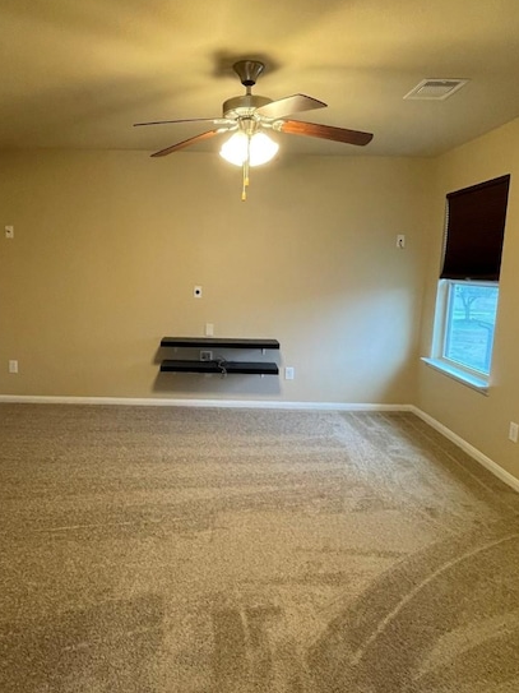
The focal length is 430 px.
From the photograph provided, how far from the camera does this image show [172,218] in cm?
398

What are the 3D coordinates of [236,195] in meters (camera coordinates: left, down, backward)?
(0.23, -1.44, -4.00)

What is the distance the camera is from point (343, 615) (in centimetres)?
187

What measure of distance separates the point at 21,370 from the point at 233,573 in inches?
124

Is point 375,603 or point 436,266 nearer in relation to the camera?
point 375,603

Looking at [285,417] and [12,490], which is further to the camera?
[285,417]

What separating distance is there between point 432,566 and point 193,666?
125 cm

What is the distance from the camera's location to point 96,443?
10.8 feet

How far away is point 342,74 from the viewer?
230 cm

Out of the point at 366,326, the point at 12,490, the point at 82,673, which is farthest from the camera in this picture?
the point at 366,326

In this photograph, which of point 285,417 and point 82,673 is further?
point 285,417

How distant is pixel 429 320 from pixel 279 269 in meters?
1.49

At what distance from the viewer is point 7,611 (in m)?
1.72

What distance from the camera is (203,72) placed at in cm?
221

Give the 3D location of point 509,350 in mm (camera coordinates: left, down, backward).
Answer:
(-1662, 8, -3102)

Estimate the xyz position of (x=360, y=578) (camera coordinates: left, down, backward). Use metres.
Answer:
(-0.44, 1.05, -2.09)

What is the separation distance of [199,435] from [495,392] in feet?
7.25

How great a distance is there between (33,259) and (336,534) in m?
3.49

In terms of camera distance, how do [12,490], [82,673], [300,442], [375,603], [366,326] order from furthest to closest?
1. [366,326]
2. [300,442]
3. [12,490]
4. [375,603]
5. [82,673]

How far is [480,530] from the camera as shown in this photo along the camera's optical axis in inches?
101

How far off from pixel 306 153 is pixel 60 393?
10.9ft

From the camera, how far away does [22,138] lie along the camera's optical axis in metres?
3.34

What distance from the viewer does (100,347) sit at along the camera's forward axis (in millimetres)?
4112
